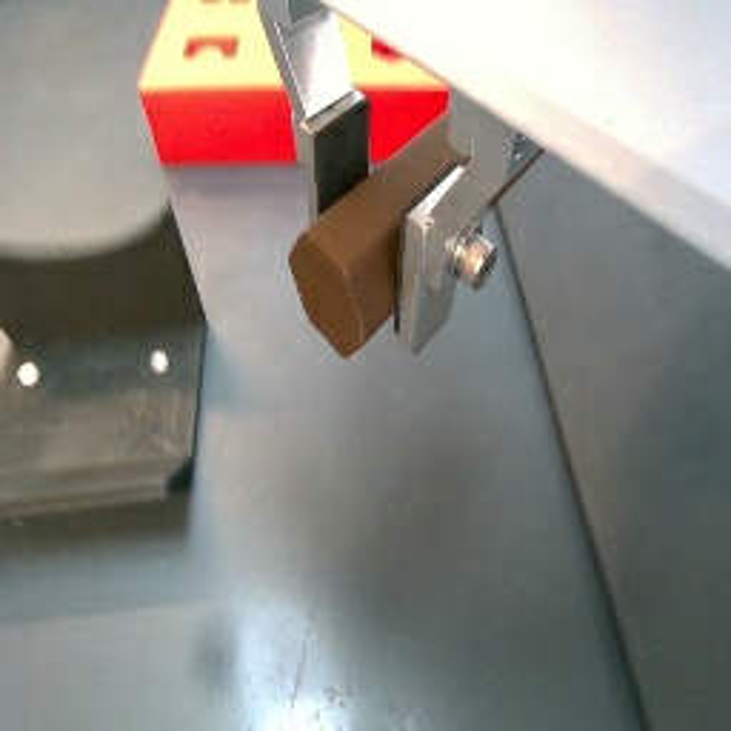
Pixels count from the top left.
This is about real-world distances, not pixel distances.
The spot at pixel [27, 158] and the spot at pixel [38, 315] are 16.9 centimeters apart.
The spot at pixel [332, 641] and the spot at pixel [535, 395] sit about 15.5 centimeters from each other.
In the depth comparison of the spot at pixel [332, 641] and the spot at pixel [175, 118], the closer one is the spot at pixel [332, 641].
